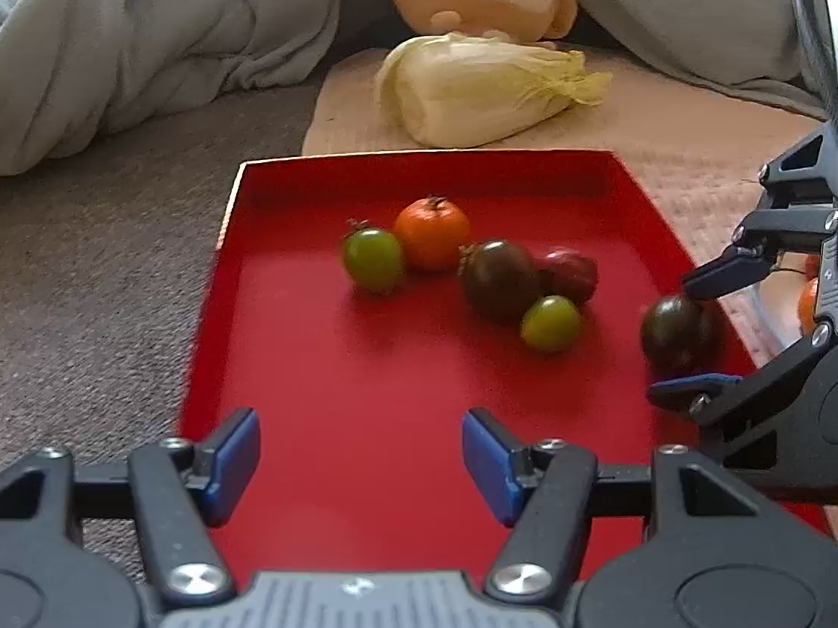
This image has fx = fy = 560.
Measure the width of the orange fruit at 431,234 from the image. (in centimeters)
about 3.8 cm
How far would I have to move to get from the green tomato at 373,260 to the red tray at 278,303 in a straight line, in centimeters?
about 5.4 cm
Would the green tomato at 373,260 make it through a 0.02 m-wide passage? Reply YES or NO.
NO
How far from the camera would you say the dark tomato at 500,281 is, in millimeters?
about 248 mm
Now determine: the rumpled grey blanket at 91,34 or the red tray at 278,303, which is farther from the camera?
the rumpled grey blanket
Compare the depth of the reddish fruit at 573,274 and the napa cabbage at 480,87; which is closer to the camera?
the reddish fruit
